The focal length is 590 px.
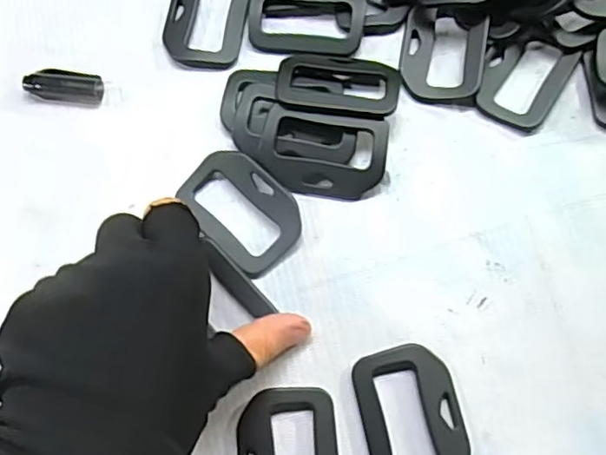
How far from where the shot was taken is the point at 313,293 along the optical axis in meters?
0.273

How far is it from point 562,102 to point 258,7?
164 mm

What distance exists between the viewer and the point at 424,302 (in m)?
0.271

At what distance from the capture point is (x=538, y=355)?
26.0 centimetres

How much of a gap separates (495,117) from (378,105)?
6.2 cm

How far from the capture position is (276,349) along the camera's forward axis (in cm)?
24.7

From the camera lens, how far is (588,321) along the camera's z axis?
26.2 centimetres

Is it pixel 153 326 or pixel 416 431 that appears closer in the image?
pixel 153 326

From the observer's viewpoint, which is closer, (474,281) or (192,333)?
(192,333)

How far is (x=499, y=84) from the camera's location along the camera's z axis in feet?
0.997

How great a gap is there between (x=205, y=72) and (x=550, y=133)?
179mm

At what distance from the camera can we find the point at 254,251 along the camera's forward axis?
278 mm

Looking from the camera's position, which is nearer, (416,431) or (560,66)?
(416,431)

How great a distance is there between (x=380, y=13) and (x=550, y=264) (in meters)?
0.156

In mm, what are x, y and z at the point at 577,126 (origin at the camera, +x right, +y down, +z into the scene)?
(137, -50, 295)

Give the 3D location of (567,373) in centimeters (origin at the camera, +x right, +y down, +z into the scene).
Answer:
(11.4, 6.3, 25.6)

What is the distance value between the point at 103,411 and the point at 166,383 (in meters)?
0.023

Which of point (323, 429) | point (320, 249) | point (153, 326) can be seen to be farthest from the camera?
point (320, 249)

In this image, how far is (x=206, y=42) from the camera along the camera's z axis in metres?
0.316

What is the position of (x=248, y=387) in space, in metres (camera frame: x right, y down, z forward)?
(-0.024, 0.070, 0.259)

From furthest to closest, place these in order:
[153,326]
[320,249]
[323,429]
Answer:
[320,249]
[323,429]
[153,326]

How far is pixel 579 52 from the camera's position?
0.303 m

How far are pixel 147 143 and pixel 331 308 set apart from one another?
124 mm
